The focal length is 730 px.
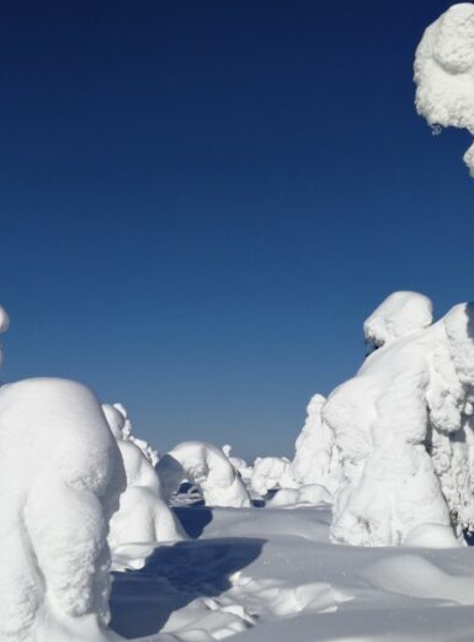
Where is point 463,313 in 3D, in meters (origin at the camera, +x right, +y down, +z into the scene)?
(3.15, -0.10, 10.18)

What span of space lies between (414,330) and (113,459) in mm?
7122

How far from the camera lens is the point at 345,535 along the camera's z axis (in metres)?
10.6

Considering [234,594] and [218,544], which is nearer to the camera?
[234,594]

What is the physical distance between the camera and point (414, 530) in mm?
10067

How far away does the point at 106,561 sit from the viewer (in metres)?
5.52

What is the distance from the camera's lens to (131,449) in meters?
13.2

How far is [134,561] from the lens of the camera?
9.76 metres

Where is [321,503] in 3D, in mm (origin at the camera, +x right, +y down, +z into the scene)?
(2382, 5118, 20358)

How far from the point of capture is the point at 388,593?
6807 millimetres

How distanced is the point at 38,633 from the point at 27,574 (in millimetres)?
411

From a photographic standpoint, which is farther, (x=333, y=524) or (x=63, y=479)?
(x=333, y=524)

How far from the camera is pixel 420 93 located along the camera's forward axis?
21.9 ft

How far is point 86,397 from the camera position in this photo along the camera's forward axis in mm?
5899

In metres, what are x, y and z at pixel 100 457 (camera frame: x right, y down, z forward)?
(-1.04, 1.04, 5.52)

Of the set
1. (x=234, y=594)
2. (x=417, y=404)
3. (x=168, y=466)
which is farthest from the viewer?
(x=168, y=466)

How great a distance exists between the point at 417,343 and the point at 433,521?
2579mm

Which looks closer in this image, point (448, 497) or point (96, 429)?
point (96, 429)

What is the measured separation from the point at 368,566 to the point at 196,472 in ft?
30.8

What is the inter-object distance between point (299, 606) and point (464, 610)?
118 inches

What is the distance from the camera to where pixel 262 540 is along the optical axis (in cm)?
1064

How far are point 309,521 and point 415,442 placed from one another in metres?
3.90

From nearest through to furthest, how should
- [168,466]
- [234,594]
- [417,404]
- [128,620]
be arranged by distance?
[128,620]
[234,594]
[417,404]
[168,466]
